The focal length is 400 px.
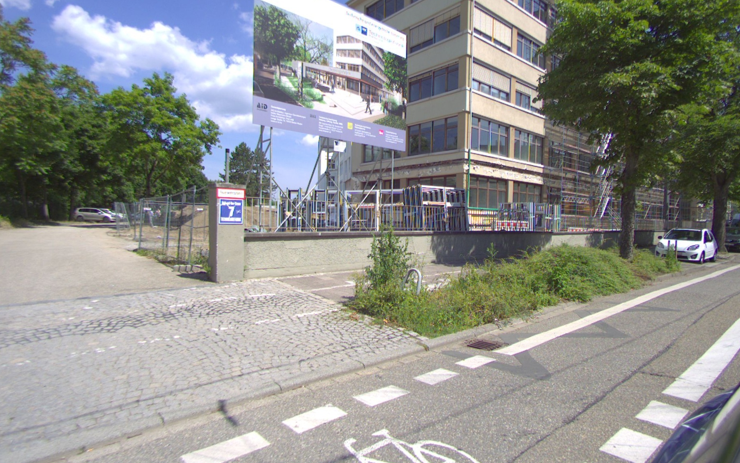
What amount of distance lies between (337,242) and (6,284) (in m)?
6.58

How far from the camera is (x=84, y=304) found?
6224 mm

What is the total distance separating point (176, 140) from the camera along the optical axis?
29106mm

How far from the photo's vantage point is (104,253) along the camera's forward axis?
1431cm

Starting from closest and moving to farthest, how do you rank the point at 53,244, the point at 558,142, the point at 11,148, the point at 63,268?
the point at 63,268
the point at 53,244
the point at 11,148
the point at 558,142

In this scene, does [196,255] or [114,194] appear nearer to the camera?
[196,255]

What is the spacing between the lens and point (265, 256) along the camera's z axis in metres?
8.89

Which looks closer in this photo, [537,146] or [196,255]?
[196,255]

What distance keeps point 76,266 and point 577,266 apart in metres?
12.4

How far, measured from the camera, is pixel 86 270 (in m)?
9.58

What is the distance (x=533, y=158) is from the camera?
36.7m

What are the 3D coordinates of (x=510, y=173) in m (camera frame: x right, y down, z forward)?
(11.27, -4.42, 31.89)

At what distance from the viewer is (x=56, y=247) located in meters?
16.0

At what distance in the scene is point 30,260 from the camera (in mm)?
11253

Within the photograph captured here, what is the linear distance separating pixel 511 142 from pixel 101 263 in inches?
1139

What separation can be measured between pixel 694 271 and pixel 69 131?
45.5 meters

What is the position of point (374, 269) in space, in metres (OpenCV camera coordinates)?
(0.07, 0.61, 6.70)

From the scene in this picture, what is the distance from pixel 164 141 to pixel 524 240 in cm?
3123

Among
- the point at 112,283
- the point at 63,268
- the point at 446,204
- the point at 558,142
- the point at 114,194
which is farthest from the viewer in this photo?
the point at 114,194

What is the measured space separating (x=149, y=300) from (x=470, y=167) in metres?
24.9

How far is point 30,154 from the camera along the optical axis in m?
30.5

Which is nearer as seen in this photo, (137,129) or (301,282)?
(301,282)

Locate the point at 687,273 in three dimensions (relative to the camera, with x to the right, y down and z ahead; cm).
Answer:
(1031, 131, 1298)
